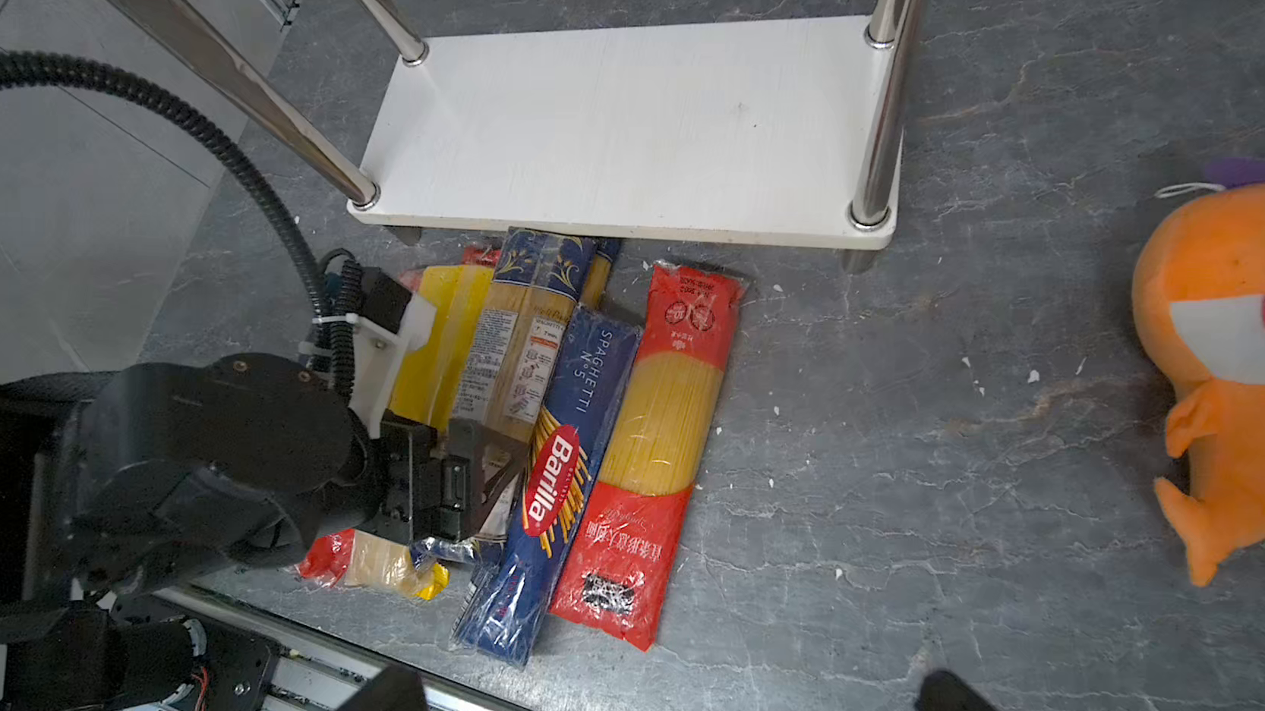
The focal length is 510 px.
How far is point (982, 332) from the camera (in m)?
0.408
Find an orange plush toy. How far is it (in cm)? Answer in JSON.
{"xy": [1255, 291], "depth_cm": 29.5}
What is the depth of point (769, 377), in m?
0.433
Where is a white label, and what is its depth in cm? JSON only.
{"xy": [546, 331], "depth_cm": 41.5}
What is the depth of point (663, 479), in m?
0.396
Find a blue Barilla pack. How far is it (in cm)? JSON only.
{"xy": [500, 619], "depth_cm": 37.7}
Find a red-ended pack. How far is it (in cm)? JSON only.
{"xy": [622, 556], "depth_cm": 39.1}
